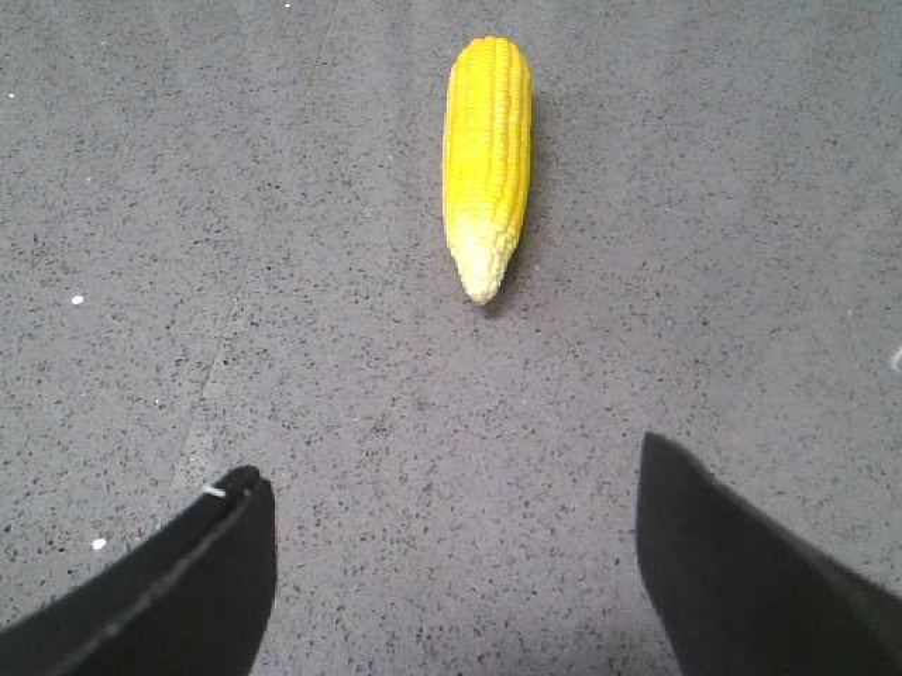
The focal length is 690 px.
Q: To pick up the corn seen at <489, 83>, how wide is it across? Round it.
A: 4 cm
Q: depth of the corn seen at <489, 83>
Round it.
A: 38 cm
